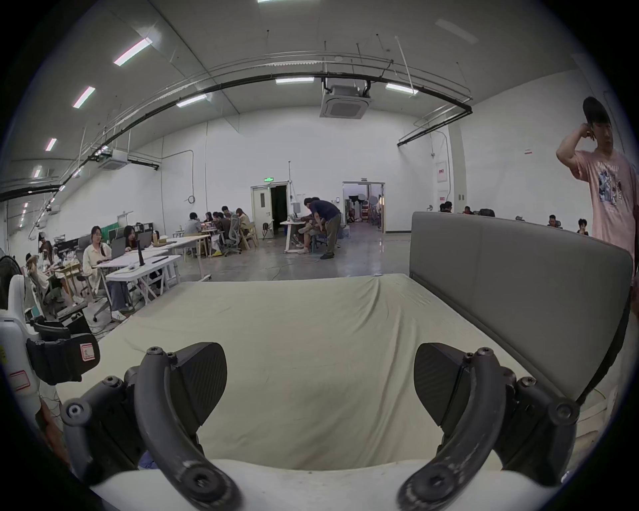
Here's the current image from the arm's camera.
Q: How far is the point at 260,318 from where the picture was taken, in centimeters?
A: About 91.8 centimeters
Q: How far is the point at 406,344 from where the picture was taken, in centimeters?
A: About 65.8 centimeters
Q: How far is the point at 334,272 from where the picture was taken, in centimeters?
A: About 323.5 centimeters
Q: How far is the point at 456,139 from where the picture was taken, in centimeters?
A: About 535.4 centimeters
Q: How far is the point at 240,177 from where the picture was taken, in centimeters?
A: About 655.1 centimeters
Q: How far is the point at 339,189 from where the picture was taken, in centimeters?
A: About 691.4 centimeters
